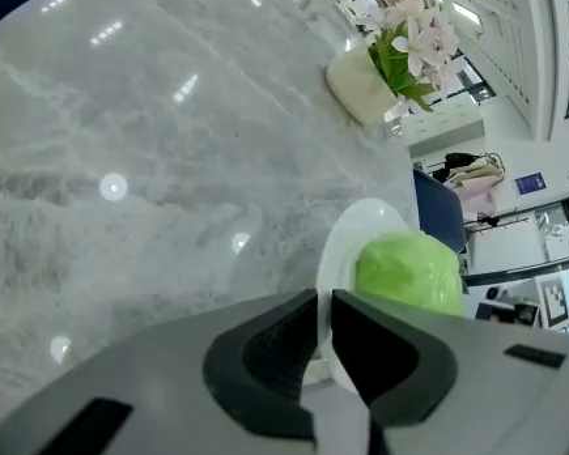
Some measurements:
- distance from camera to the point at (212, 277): 5.1 in
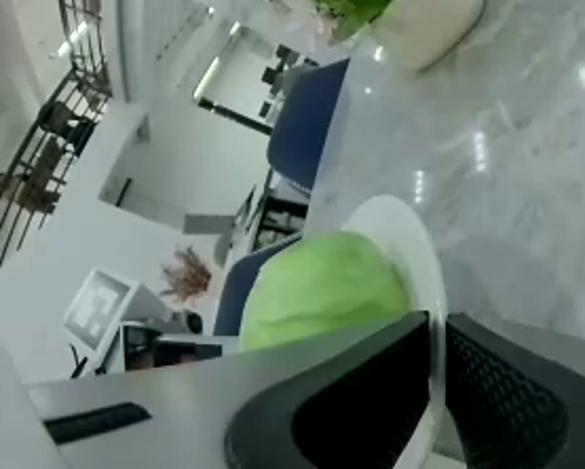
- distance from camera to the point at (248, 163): 257.8 in
